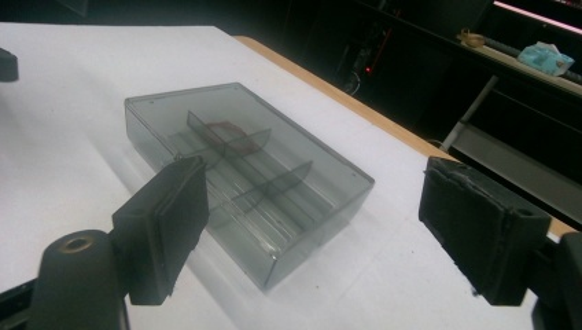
Question: How far away from the viewer does the bluish packet at [545, 57] sit, in inches? Round it. Say it as you would aloud.
Answer: Forty inches

Question: How far away from the viewer does point [276, 233] sit, in inches? Round it. Say it as you would aloud.
Answer: Nine inches

Question: How far away from the viewer does the shelf at [509, 61] sit, in inches? Round it. Say it as you would aloud.
Answer: Thirty-nine inches

Question: How far away from the viewer does point [315, 294] sit, in inches? Round it. Say it as you would aloud.
Answer: Eight inches

Question: How far away from the viewer does point [262, 55] sit, in inches? Round it. Say it as you would aloud.
Answer: Twenty-four inches

